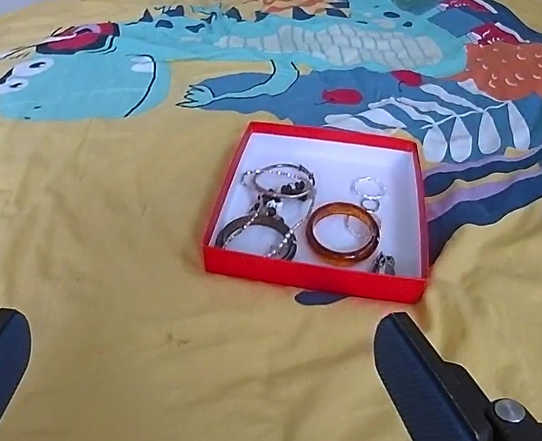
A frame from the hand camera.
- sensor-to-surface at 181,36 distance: 83.6 cm
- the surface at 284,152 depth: 54.0 cm
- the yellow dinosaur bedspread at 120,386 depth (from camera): 31.9 cm
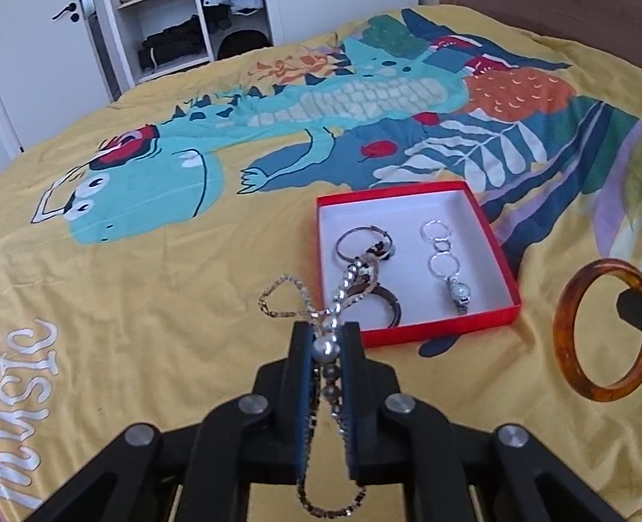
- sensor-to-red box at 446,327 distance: 34.5 cm
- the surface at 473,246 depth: 42.9 cm
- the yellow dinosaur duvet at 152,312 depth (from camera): 42.9 cm
